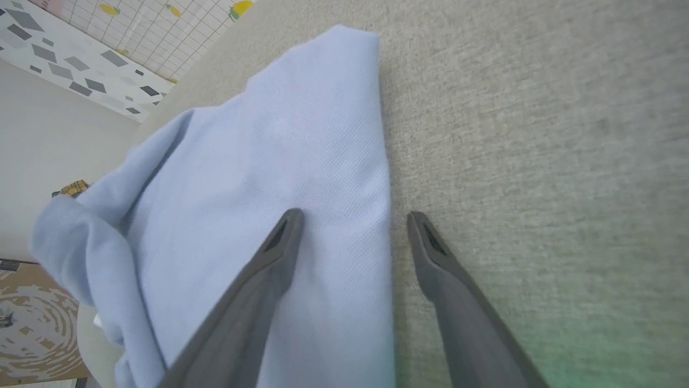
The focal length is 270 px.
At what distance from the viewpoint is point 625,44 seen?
0.208ft

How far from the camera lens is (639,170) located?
5.8cm

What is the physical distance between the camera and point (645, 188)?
5.7 cm
